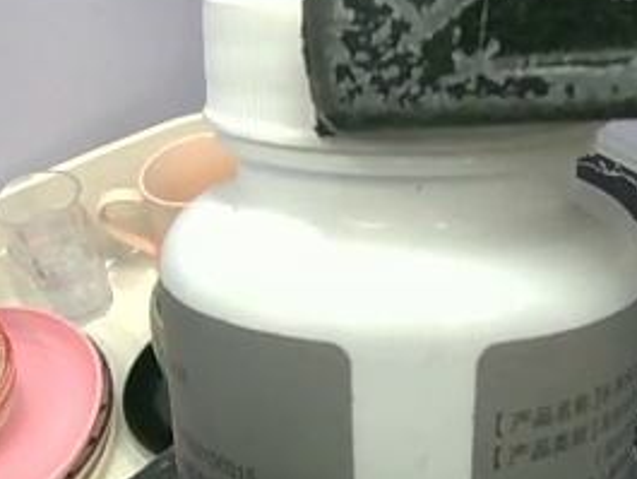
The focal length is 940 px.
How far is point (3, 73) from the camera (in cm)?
65.9
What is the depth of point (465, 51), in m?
0.064
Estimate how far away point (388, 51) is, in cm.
6.5
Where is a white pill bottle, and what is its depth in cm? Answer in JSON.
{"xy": [405, 316], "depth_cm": 7.6}
